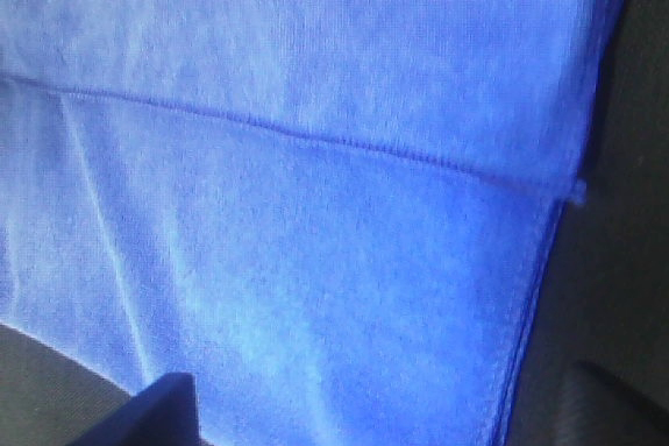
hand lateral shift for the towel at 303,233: 0.024m left
